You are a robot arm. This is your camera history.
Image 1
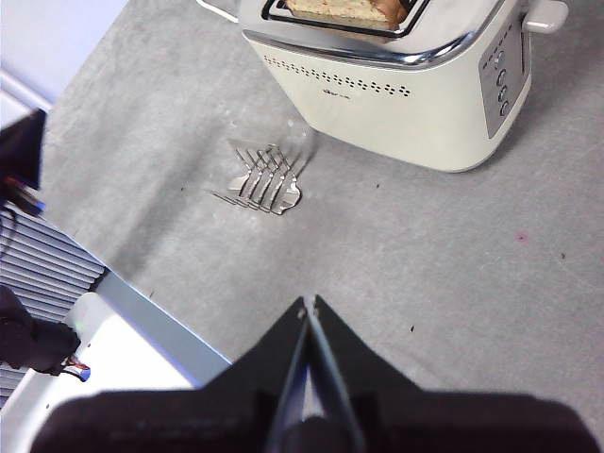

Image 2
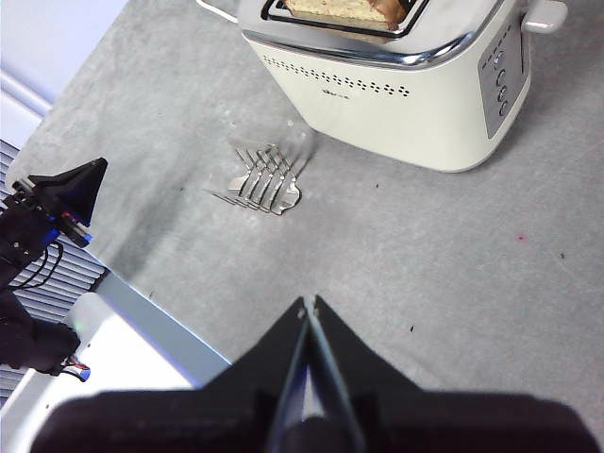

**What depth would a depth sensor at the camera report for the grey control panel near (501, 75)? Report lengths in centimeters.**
35.0 cm

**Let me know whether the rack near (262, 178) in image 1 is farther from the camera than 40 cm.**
yes

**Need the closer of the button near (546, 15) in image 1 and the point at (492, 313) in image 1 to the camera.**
the button near (546, 15) in image 1

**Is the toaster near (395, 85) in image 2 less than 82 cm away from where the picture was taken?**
yes

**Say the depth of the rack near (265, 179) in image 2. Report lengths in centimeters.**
54.8 cm

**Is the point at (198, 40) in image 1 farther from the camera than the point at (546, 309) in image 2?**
yes

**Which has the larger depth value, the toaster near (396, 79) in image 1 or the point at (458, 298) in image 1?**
the point at (458, 298) in image 1

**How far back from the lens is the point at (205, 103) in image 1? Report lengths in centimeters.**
66.8 cm

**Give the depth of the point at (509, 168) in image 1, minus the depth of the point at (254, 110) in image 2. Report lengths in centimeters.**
-19.0 cm

